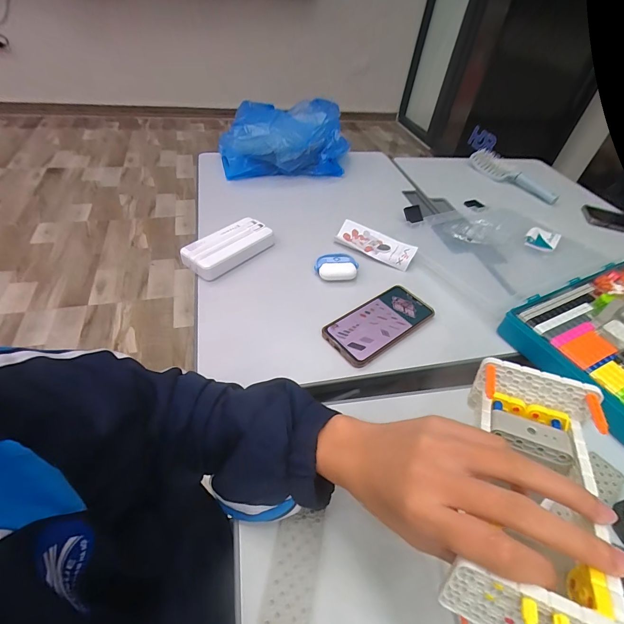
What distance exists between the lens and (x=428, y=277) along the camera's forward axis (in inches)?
22.12

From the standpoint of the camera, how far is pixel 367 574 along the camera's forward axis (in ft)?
0.94

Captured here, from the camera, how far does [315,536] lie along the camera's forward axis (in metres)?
0.30

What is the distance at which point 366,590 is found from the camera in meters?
0.28

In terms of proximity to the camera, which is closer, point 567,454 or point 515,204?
point 567,454

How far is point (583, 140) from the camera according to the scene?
1.54 meters

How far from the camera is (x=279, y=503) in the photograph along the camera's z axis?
0.27 meters

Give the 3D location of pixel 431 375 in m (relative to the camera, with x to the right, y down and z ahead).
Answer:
(0.156, 0.083, 0.445)

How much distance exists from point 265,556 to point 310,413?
0.13 meters

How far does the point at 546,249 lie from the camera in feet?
2.04

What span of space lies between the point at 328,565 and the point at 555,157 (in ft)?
6.48

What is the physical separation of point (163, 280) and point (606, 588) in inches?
57.14

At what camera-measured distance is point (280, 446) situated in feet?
0.87

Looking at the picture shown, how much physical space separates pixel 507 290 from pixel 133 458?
0.54 meters

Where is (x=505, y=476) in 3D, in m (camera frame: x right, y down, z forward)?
(0.105, 0.089, 0.185)

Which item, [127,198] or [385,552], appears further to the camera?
[127,198]

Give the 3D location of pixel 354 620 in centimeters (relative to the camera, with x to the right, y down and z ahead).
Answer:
(3.4, 24.3, 26.8)

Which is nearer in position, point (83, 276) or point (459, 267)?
point (459, 267)

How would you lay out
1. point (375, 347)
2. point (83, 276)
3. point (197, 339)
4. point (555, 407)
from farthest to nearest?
point (83, 276)
point (197, 339)
point (375, 347)
point (555, 407)

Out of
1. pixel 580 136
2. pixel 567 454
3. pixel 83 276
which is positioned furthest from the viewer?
pixel 580 136

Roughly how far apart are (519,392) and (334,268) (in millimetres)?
333

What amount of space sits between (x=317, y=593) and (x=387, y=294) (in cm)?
36.4

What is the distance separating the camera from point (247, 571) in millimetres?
281
